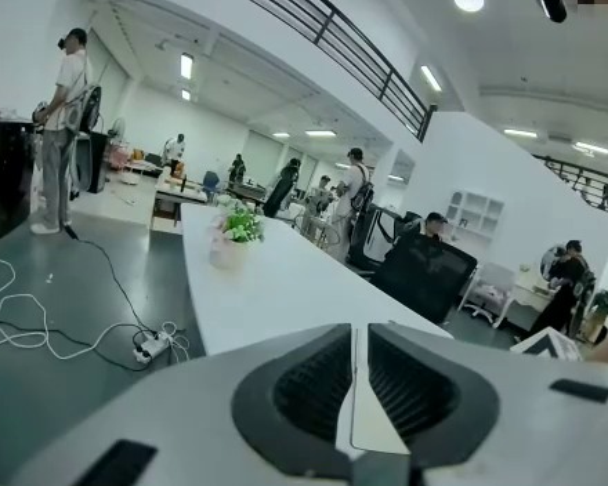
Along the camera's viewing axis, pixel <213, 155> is 5942mm out.
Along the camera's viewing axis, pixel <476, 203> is 2682mm out.
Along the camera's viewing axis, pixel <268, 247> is 859mm out.
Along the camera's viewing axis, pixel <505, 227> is 2346mm out.
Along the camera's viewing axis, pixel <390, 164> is 3496mm out.
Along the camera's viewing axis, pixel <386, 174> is 3536mm out.
